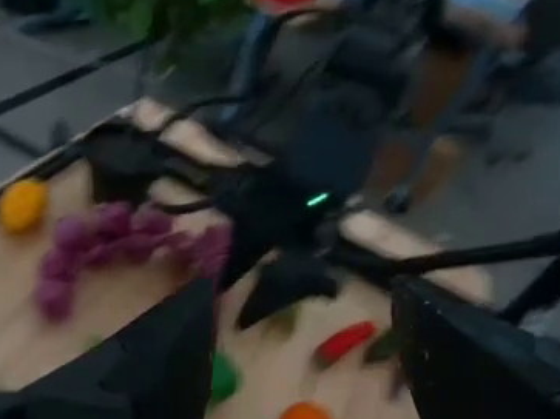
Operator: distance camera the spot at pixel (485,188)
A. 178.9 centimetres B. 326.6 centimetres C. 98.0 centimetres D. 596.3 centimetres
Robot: B.
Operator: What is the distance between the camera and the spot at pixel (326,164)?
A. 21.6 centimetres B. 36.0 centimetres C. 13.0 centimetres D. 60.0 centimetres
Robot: B.
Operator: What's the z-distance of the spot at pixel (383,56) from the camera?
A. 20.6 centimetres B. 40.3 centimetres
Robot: B.
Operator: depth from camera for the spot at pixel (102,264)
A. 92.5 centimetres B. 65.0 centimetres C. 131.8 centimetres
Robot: B.
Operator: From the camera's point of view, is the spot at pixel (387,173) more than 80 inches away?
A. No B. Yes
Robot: B.
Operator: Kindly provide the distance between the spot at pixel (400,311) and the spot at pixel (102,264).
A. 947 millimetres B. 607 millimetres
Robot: B.
